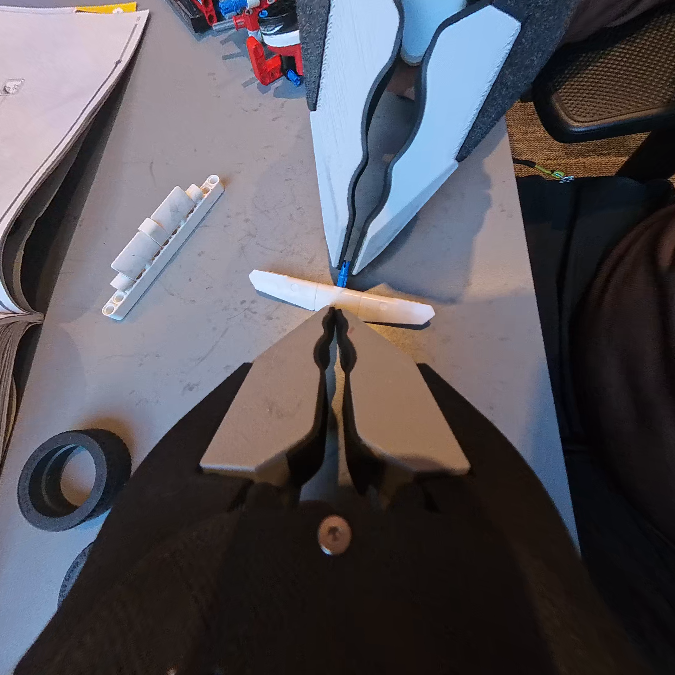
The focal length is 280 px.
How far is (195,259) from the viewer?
169 millimetres

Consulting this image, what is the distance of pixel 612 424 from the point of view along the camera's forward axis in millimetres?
204

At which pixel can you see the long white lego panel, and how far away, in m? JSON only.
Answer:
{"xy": [292, 290], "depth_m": 0.153}

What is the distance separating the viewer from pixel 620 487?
0.208 meters

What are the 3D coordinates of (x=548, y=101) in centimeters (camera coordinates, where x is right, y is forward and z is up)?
(14.9, 20.0, 16.7)

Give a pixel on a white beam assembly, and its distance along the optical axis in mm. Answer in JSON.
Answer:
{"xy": [164, 243], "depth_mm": 164}

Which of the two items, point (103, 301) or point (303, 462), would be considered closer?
point (303, 462)

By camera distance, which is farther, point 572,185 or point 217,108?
point 572,185

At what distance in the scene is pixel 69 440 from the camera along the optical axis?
133mm

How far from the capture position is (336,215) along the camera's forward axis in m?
0.129

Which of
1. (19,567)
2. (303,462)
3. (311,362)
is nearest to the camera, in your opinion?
(303,462)

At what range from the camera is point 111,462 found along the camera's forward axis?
13.2 cm

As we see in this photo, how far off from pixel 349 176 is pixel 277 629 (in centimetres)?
13.6

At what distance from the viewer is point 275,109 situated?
19.3 centimetres

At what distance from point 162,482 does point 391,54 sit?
0.149 m

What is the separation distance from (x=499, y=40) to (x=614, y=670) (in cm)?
15.7

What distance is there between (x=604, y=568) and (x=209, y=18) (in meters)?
0.487

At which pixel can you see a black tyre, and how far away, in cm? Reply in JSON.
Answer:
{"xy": [75, 478], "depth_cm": 14.2}

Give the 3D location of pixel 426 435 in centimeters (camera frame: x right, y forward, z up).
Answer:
(2.3, 7.2, -2.5)

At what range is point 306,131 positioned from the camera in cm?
18.8
